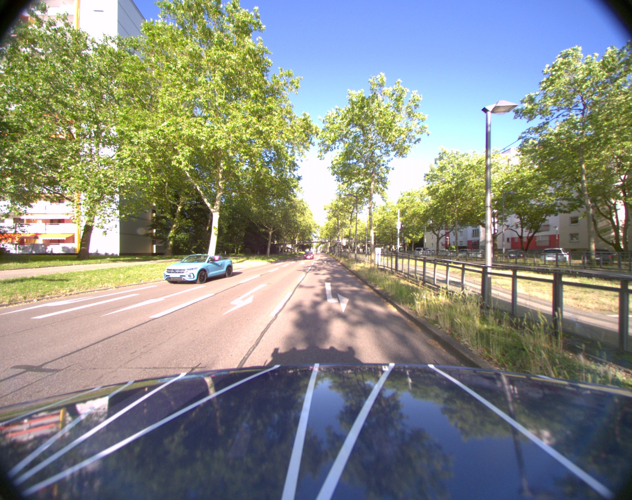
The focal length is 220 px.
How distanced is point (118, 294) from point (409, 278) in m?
12.0

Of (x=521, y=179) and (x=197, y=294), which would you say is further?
(x=521, y=179)

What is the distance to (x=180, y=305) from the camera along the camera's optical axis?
7334mm

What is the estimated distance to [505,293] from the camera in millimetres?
7159

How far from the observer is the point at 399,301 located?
568cm

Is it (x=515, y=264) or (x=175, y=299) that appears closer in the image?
(x=175, y=299)

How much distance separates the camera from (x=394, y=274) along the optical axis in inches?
433

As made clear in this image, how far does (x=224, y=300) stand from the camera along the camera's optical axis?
807 centimetres

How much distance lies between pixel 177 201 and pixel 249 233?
18.4 meters

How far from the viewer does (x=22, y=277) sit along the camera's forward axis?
10.4 meters

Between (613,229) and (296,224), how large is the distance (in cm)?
4481

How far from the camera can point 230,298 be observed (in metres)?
8.22

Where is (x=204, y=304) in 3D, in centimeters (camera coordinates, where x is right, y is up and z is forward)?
(-379, -173, 743)

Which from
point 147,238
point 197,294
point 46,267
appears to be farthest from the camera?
point 147,238

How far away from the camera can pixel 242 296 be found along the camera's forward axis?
8571 mm

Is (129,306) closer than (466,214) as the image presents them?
Yes

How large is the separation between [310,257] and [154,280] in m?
26.5

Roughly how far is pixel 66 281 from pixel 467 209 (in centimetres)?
3766

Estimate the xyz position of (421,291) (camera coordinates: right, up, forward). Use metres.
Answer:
(2.88, -1.09, 6.15)

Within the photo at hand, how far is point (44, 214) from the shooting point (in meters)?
30.7

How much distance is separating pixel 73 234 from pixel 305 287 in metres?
39.5

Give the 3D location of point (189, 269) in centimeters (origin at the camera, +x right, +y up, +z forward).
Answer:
(-617, -82, 1070)

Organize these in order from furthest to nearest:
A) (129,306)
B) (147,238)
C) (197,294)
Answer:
1. (147,238)
2. (197,294)
3. (129,306)
